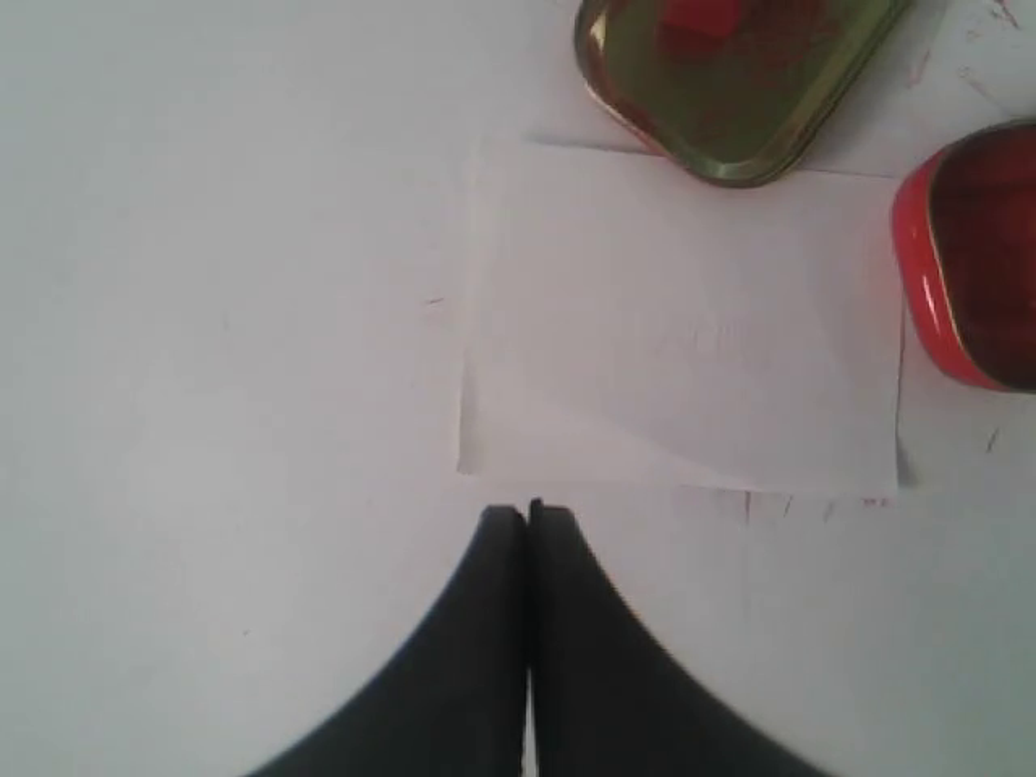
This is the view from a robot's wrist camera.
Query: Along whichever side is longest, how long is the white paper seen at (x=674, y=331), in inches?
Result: Approximately 5.5 inches.
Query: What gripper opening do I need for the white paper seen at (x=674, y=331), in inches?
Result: Approximately 3.8 inches.
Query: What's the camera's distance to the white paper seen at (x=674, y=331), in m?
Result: Approximately 0.256 meters.
